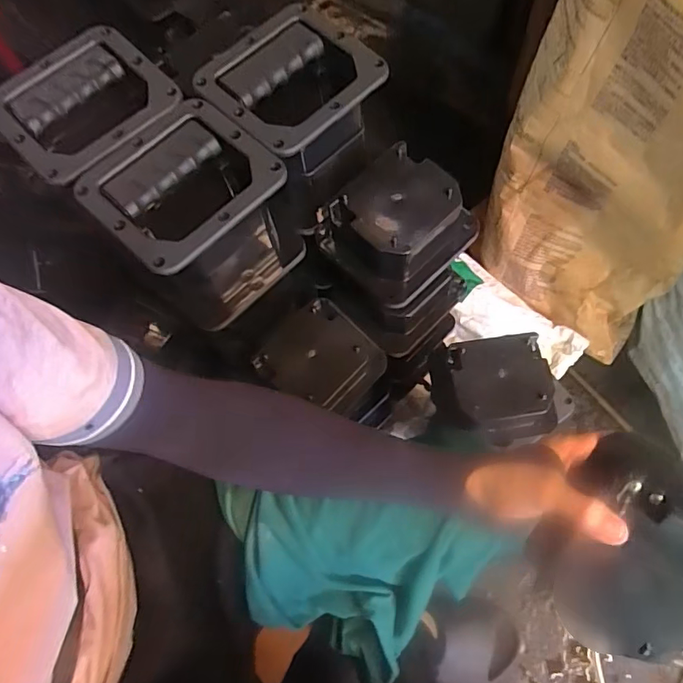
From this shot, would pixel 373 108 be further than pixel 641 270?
Yes

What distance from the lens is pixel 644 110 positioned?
0.596 meters

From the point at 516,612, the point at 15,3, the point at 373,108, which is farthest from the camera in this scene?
the point at 15,3

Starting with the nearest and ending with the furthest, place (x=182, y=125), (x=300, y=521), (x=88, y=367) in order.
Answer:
(x=88, y=367) < (x=300, y=521) < (x=182, y=125)

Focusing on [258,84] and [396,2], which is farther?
[396,2]

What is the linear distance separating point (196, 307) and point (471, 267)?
56.1 centimetres

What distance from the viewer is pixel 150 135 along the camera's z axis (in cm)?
49.4

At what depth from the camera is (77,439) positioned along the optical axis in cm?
33.0

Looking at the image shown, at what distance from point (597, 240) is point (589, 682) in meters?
0.707

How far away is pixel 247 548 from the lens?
16.68 inches

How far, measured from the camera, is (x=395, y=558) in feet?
1.355

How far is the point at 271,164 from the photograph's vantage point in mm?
470

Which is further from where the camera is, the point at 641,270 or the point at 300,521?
the point at 641,270

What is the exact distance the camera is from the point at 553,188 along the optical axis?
759mm

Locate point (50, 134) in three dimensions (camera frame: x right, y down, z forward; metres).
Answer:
(-0.270, -0.189, 0.520)

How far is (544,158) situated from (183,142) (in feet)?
1.708

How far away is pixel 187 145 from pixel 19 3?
134.2 cm

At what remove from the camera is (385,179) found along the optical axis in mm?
536

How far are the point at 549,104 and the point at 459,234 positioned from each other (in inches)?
11.89

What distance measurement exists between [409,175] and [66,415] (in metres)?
0.386

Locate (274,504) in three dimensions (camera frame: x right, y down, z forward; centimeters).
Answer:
(-5.8, 14.7, 42.8)

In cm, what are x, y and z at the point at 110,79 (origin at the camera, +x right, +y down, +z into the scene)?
(-22.3, -25.2, 54.3)

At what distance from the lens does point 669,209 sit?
62.8 cm
